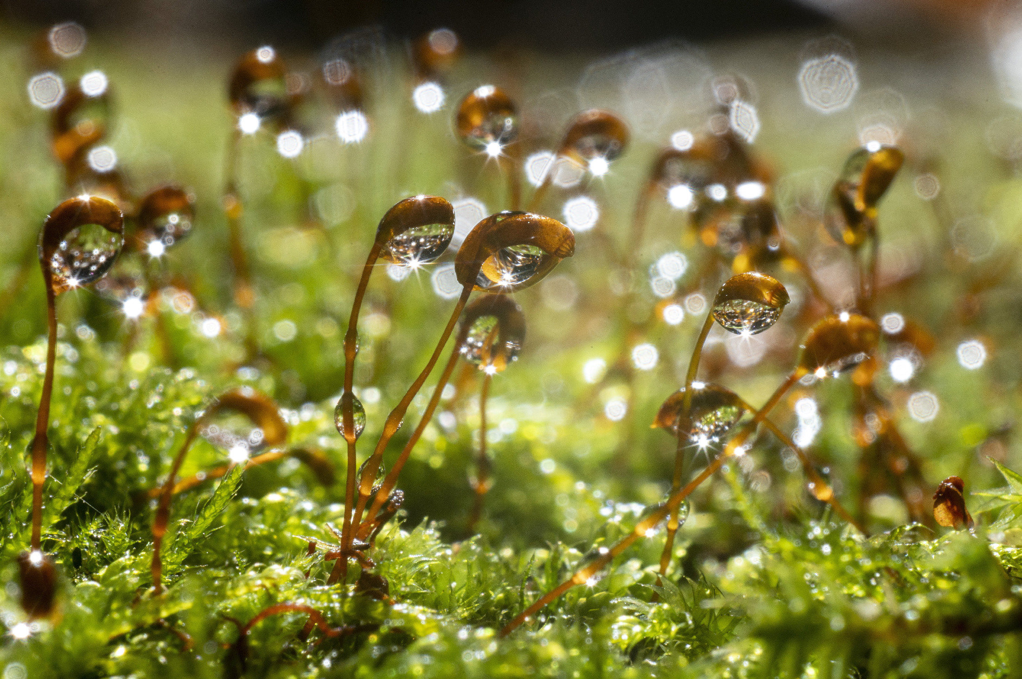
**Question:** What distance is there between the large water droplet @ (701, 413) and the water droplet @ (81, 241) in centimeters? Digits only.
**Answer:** 3.0

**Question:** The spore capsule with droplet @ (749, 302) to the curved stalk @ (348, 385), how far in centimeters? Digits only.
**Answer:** 1.8

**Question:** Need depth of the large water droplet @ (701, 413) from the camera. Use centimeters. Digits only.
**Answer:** 4.6

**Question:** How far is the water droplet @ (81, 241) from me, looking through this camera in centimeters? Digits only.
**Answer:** 4.3

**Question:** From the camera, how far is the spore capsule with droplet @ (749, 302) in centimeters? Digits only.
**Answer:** 4.2

